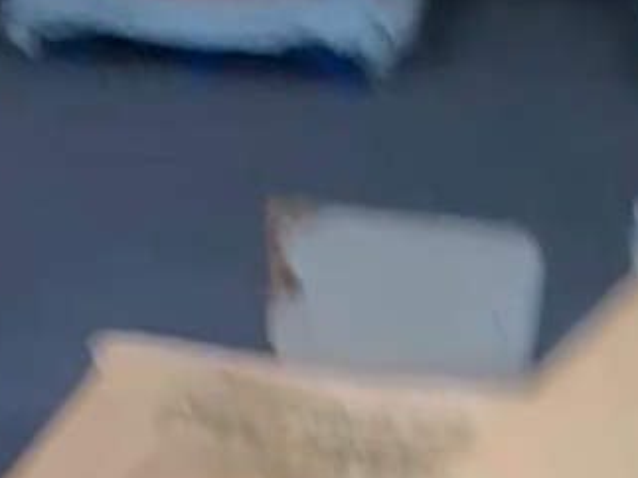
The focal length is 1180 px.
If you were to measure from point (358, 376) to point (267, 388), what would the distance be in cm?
11.2

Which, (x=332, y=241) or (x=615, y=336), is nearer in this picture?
(x=615, y=336)

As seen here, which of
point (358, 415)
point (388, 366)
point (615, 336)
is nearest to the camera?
point (615, 336)

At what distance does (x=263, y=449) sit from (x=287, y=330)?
19.4cm

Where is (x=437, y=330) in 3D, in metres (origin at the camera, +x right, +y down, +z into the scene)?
(0.145, 0.113, 1.449)

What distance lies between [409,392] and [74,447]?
0.39 m

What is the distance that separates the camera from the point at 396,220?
139.0 cm

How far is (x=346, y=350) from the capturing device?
4.846 ft

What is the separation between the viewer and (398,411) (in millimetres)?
1323

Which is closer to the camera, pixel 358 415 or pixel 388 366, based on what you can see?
pixel 358 415

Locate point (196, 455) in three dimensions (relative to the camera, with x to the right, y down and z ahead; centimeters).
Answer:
(-14.1, 24.8, 134.0)

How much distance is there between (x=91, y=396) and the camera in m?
1.40

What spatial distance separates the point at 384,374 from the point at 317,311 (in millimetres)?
114

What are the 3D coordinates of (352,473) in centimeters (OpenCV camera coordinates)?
(3.7, 25.7, 128.7)

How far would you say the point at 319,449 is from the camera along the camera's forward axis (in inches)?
51.99

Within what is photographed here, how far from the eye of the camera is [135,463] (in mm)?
1331

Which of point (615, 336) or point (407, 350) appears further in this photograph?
point (407, 350)

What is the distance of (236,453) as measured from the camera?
4.414 feet

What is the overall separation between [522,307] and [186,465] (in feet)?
1.43

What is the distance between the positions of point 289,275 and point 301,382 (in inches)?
5.16

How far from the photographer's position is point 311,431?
1343mm

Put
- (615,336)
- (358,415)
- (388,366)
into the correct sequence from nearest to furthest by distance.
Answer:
(615,336) < (358,415) < (388,366)

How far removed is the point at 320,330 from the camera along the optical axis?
1472 millimetres
